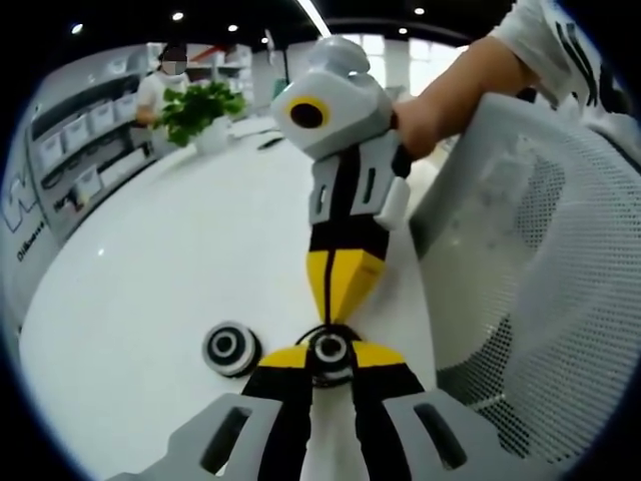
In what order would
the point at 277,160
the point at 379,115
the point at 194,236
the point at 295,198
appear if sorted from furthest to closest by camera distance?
the point at 277,160, the point at 295,198, the point at 194,236, the point at 379,115

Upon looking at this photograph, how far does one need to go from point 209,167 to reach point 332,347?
57.7 centimetres

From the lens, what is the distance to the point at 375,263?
0.123 meters

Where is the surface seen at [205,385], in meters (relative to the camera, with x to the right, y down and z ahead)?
(-0.090, 0.103, 0.116)

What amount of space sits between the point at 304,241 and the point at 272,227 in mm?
51

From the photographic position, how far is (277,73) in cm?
309.4

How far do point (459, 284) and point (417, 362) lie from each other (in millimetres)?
97

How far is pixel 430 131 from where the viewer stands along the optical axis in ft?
0.537

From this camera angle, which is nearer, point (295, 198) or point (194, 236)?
point (194, 236)

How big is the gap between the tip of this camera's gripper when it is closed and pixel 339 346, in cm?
1.1

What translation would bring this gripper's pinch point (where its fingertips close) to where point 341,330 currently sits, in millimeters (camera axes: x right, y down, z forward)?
(6, -4, 16)

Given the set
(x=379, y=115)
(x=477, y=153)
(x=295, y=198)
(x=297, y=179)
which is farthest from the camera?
(x=297, y=179)

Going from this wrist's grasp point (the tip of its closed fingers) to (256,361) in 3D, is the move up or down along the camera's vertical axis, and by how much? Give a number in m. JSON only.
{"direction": "down", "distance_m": 0.022}

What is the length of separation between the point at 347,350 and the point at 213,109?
0.784 meters

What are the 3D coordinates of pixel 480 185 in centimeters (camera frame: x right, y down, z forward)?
(15.4, -6.1, 16.8)

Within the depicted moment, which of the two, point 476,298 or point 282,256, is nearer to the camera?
point 476,298

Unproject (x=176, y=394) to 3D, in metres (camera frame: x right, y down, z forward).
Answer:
(-0.117, 0.115, 0.105)

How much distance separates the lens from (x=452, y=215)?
0.681 ft

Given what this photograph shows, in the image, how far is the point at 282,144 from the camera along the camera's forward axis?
0.576 meters

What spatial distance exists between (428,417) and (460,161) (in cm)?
23.3

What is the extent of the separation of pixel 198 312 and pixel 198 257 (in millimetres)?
83

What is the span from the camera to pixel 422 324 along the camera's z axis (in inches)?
5.85

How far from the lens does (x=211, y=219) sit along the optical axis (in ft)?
0.932

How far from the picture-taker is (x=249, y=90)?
3148mm

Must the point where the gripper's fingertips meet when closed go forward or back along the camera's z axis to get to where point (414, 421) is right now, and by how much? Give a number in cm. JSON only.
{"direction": "back", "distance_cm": 7.2}

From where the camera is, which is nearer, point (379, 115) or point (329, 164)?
point (379, 115)

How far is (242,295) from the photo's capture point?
0.181 metres
